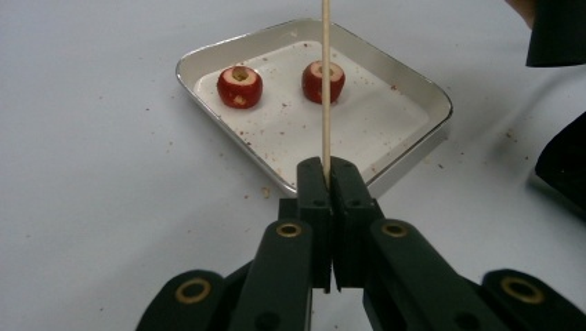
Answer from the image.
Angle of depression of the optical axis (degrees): 50 degrees
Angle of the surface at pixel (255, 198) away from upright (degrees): 90 degrees
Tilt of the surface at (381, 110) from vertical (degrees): 89 degrees
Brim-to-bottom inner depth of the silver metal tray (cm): 1.6 cm
